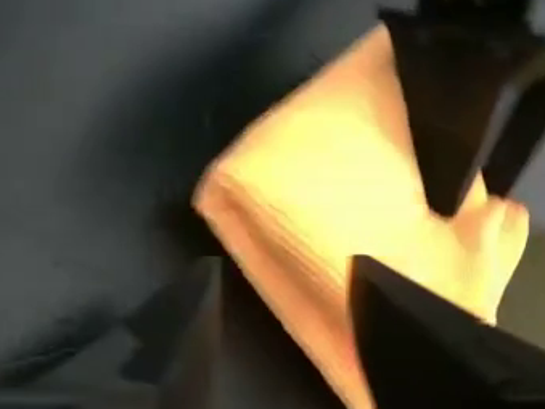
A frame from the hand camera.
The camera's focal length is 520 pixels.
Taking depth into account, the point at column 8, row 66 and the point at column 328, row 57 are 12.9 cm apart.
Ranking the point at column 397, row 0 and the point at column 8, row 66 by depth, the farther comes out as the point at column 397, row 0.
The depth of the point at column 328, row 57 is 21.6 cm.
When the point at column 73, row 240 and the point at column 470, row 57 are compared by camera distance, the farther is the point at column 470, row 57.
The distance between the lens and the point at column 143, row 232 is 13.9 cm.
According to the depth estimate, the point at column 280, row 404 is 14.9 cm from the camera.
